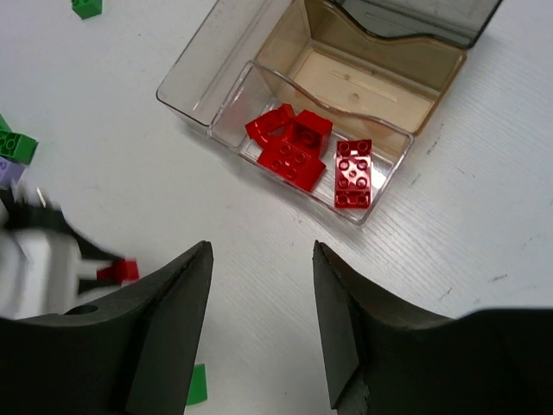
Input: After turning the image a quarter turn counterclockwise, would the red lego at (352, 194) sit below or above the small green brick at (18, 147)?
Output: above
Input: Told to pick the object farther left in the photo, which should the robot choose: the red lego at (352, 194) or the small green brick at (18, 147)?
Output: the small green brick
Input: In a left-right flipped copy of this image, is the gripper to the right or left of the lilac brick at (12, 170)?
Output: left
